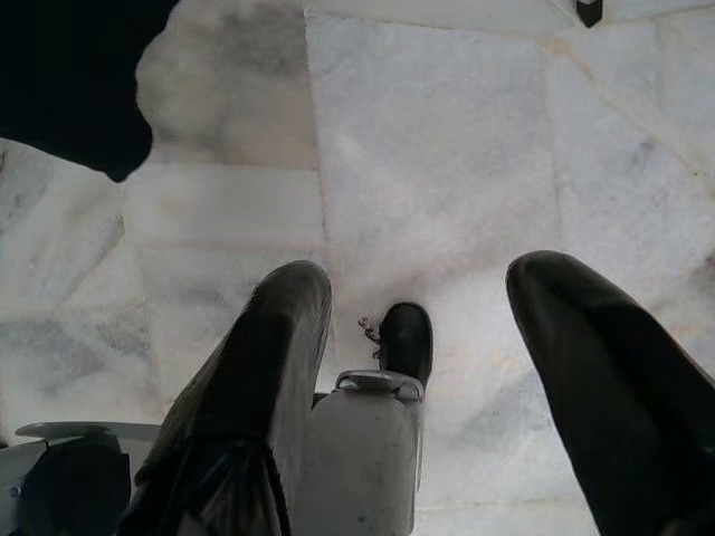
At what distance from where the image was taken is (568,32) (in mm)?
612

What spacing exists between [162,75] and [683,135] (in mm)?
735

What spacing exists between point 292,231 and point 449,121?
268mm

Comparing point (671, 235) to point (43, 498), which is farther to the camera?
point (671, 235)

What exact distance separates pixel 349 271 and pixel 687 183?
468 millimetres

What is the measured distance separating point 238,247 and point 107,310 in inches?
8.97

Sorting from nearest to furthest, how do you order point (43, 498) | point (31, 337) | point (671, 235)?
point (43, 498) < point (671, 235) < point (31, 337)

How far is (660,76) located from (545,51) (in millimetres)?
154

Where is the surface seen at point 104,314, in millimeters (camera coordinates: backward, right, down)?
(-677, -385, 83)

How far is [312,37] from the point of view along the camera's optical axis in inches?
25.31

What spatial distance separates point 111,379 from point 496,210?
61.9 centimetres

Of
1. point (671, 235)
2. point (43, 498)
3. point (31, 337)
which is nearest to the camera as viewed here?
point (43, 498)

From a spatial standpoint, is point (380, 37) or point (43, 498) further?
point (380, 37)

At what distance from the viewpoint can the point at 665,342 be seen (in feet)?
0.211

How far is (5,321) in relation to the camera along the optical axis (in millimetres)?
698

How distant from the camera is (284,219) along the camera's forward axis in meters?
0.644

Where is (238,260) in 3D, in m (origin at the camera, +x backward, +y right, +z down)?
(-0.651, -0.175, 0.002)

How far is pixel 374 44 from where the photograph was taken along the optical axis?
2.081 feet

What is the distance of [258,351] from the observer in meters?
0.064

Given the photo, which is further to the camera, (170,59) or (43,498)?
(170,59)

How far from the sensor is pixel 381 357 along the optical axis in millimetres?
602

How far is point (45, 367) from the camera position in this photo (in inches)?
27.20

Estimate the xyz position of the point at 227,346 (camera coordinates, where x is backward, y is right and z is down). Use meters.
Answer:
(-0.065, -0.019, 0.013)
